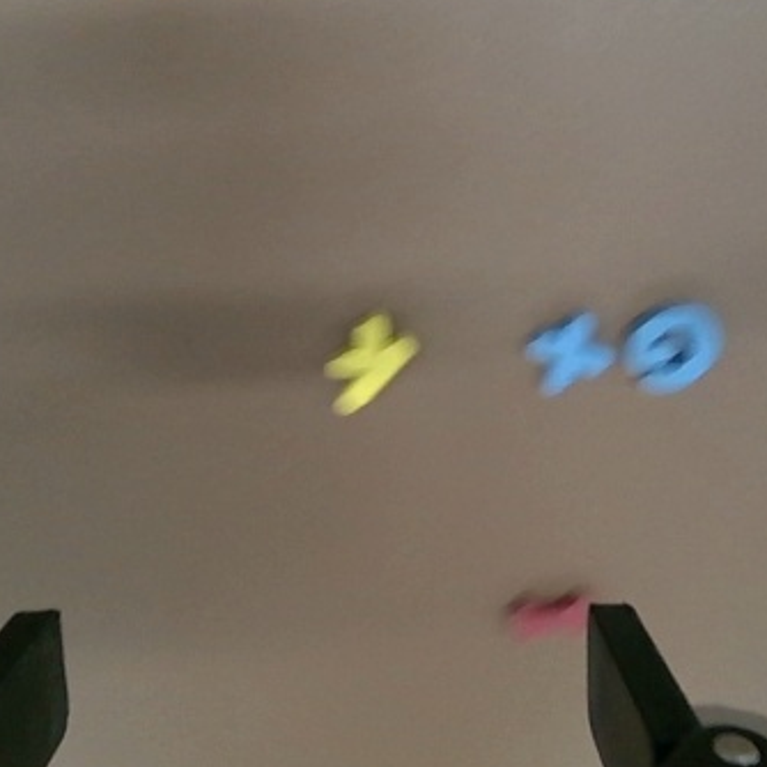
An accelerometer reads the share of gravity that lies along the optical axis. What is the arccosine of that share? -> 26 degrees
